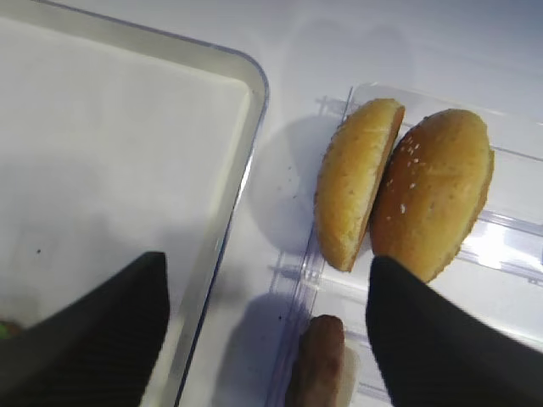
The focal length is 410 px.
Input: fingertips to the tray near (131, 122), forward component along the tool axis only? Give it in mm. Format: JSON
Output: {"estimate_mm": 192}
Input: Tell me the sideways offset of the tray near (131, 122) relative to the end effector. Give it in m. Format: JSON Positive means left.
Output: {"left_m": 0.101}
